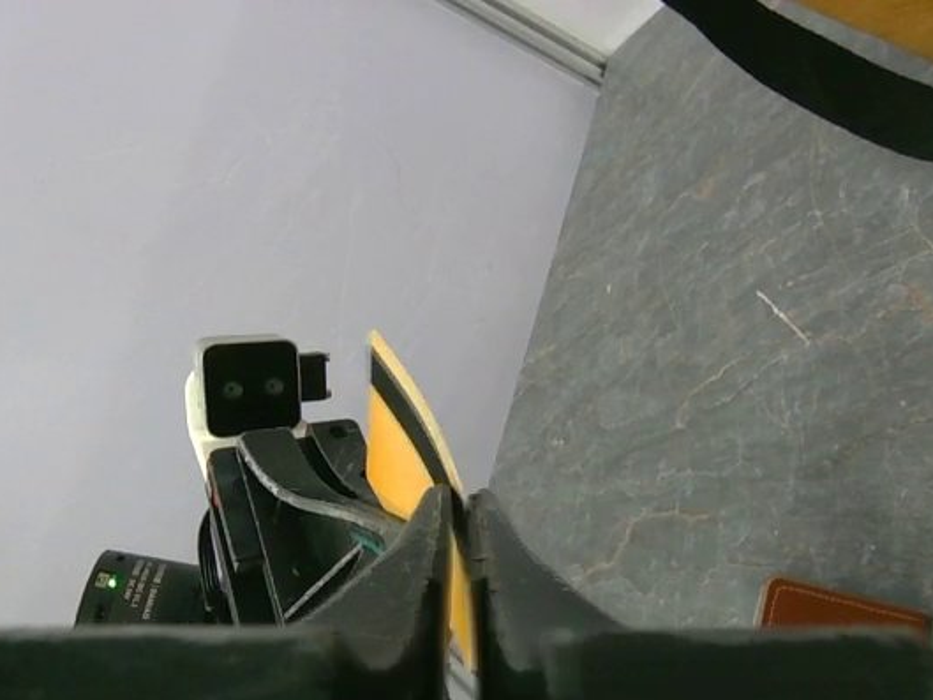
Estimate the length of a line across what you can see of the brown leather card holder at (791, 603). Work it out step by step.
True size ~ 7.9 cm
Edge pixels: (762, 600), (922, 612)
Apparent size = sqrt((922 - 762)**2 + (612 - 600)**2) = 160 px
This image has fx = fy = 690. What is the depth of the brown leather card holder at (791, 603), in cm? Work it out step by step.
Distance from the camera = focal length * true size / apparent size = 690 * 7.9 / 160 = 34.1 cm
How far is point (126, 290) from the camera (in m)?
0.690
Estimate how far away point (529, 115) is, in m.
0.846
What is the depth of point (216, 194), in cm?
72.0
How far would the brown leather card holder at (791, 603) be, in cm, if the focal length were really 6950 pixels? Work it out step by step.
Distance from the camera = focal length * true size / apparent size = 6950 * 7.9 / 160 = 343.2 cm
